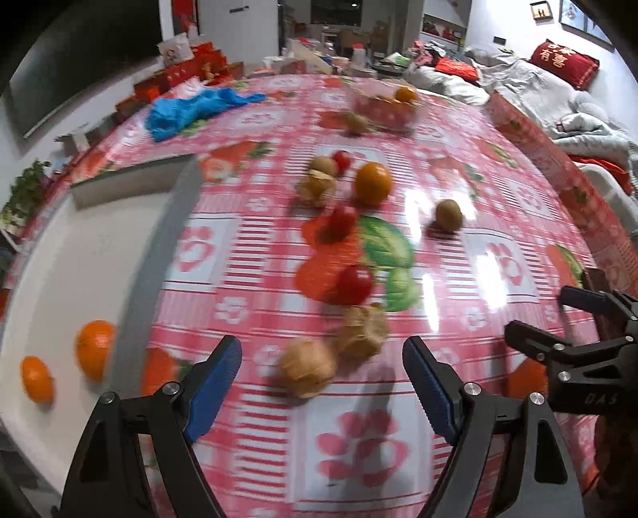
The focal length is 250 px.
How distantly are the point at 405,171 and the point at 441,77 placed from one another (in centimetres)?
198.4

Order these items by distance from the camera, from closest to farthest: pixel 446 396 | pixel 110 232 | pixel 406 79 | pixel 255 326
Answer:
pixel 446 396 → pixel 255 326 → pixel 110 232 → pixel 406 79

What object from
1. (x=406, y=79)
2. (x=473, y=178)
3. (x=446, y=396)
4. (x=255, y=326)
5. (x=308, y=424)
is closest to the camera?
(x=446, y=396)

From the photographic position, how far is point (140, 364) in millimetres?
109

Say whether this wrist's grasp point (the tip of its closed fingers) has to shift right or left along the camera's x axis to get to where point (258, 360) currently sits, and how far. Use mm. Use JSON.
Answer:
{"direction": "left", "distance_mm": 34}

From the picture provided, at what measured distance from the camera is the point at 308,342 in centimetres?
11.1

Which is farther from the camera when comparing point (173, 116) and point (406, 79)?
point (406, 79)

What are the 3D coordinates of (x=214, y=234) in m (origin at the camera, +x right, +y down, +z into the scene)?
(-0.081, -0.029, 0.174)

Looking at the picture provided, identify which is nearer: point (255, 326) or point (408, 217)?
point (255, 326)

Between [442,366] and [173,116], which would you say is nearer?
[442,366]

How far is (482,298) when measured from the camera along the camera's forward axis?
0.150m

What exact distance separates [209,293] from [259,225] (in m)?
0.064

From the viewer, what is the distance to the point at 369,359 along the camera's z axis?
12.8 cm

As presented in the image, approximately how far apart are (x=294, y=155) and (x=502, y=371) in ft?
0.870

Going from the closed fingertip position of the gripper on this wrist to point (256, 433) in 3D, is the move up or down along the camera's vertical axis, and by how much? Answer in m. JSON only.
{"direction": "down", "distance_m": 0.048}

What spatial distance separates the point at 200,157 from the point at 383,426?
0.305 metres

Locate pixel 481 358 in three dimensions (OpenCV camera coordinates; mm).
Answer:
(102, 55, 126)

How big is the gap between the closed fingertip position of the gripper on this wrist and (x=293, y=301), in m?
0.029

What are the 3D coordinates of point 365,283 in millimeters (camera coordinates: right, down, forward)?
(24, 6, 134)

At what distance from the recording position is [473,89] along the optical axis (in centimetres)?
109.0

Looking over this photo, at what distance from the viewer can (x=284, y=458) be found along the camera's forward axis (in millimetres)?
97

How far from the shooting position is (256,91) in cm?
39.9

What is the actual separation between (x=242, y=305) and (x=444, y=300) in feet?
0.426

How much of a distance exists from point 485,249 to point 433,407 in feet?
0.517

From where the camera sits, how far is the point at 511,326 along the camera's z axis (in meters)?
0.121

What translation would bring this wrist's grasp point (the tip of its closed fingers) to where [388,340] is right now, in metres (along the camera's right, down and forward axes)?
(0.039, 0.004, 0.003)

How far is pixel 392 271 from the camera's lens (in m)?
0.160
